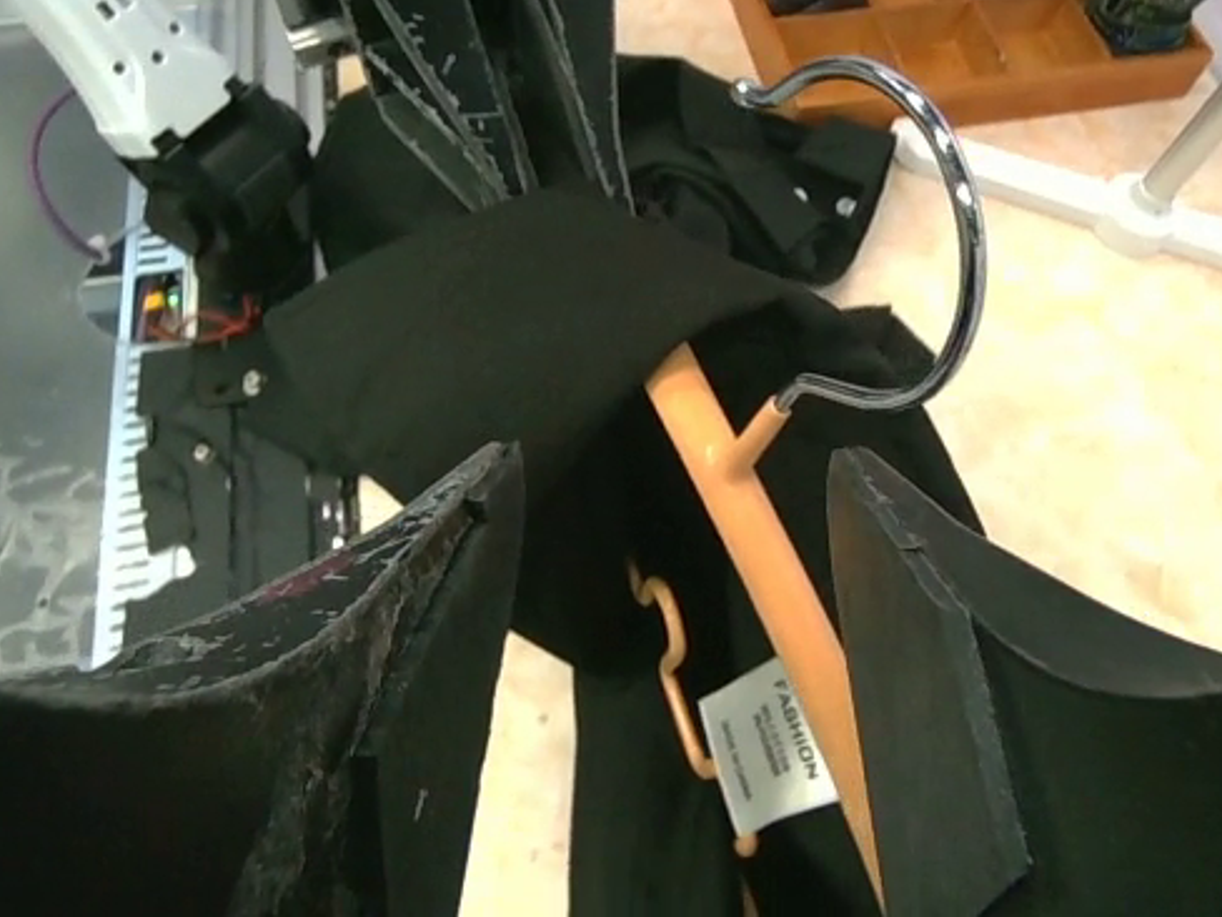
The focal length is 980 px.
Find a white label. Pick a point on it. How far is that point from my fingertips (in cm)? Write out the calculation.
Where the fingertips would meet: pixel (678, 457), depth ~ 14.9 cm
White label: pixel (757, 730), depth ~ 19.2 cm
Ahead = object depth - fingertip depth = 19.2 - 14.9 = 4.3 cm
Right of the fingertips ~ 1.4 cm
Down from the fingertips ~ 6.0 cm
Total distance = sqrt(ahead**2 + right**2 + down**2) = sqrt(4.3**2 + 1.4**2 + 6.0**2) = 7.5 cm
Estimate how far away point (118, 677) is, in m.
0.07
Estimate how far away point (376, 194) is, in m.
0.62
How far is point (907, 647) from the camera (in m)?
0.10
